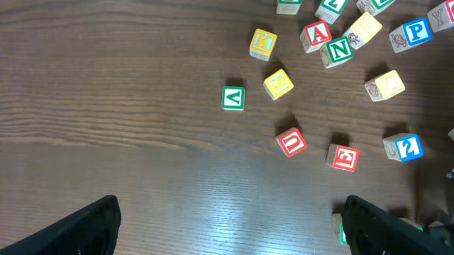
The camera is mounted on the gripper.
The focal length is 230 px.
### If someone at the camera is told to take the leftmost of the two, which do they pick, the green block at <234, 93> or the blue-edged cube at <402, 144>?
The green block.

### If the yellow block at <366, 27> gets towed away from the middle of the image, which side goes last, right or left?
Left.

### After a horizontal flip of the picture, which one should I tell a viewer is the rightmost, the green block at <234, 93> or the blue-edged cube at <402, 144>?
The green block.

